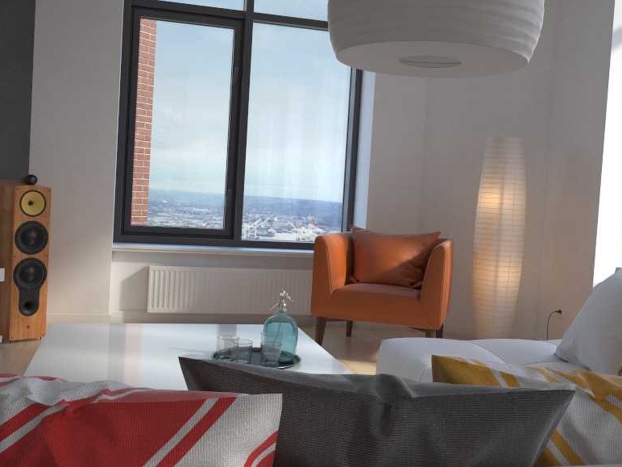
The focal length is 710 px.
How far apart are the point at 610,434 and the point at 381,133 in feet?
15.7

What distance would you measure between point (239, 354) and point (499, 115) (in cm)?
367

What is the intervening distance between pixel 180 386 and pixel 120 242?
11.6 ft

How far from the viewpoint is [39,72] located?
5.05 m

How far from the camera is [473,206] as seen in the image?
5.60 m

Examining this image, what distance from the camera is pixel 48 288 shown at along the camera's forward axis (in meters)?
5.16

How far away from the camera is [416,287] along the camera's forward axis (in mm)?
4874

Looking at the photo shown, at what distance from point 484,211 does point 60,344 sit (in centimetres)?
324

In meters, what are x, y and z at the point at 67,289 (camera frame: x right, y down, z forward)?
(-1.77, 0.40, 5.20)

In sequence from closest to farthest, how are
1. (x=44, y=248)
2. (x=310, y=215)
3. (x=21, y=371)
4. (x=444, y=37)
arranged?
(x=444, y=37) < (x=21, y=371) < (x=44, y=248) < (x=310, y=215)

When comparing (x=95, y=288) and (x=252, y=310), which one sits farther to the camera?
(x=252, y=310)

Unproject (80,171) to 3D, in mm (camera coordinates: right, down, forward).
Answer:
(-1657, -447, 5163)

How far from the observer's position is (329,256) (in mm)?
4742

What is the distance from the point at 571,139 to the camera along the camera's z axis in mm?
5020

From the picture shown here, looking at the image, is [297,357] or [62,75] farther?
[62,75]

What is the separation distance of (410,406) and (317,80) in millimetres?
5279

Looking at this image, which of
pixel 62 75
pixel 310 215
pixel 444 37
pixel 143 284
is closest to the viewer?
pixel 444 37

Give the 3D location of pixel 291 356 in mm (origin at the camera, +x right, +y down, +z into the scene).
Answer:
(-72, 452, 2622)

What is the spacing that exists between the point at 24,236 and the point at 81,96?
1.15 meters

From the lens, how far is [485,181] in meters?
5.05

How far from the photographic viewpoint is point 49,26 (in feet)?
16.6

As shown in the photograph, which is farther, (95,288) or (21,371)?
(95,288)

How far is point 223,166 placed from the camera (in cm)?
588
